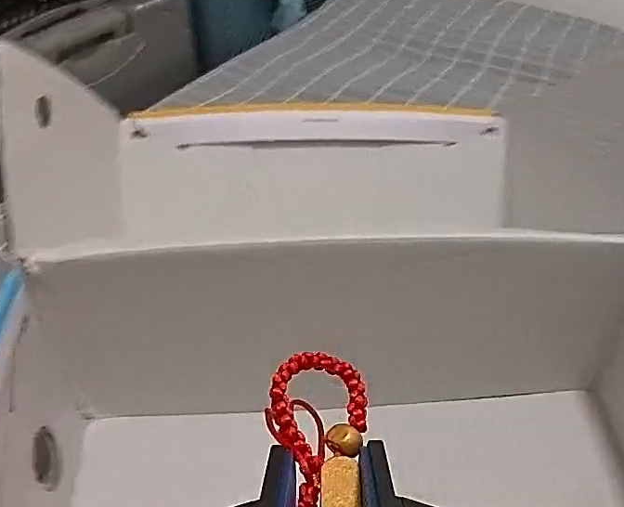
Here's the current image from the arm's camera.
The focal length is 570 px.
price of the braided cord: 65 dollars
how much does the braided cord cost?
it costs 65 dollars.
Please tell me the depth of the spot at (200, 105) as seen from the camera. [metres] A rough figure will do. Answer in JSON.
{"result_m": 0.75}
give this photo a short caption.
a red braided cord held above an open white box.
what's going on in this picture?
a gripper is holding a red braided cord with a gold-coloured bead over an open white box, with a grey striped fabric behind it.
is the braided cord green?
no, it's red
How far away does the spot at (559, 263) sit from the point where this was shot? [metres] A rough figure will do. Answer in JSON.
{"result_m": 0.27}
The spot at (6, 174) is how far from the camera? [metres] A rough figure will do. Answer in JSON.
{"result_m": 0.25}
Estimate the distance between the camera and the spot at (604, 283). [metres] A rough figure will do. Answer in JSON.
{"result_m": 0.28}
